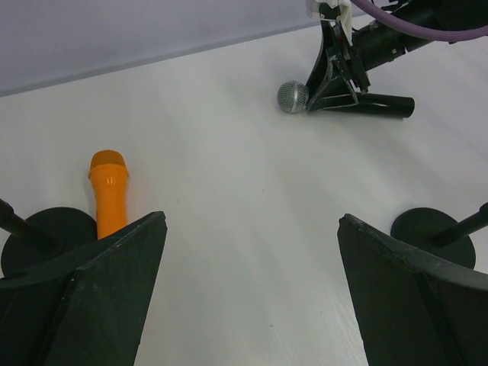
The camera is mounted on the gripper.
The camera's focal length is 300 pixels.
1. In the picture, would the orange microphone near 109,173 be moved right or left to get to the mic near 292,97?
Right.
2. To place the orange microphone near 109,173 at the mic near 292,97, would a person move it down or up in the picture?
Up.
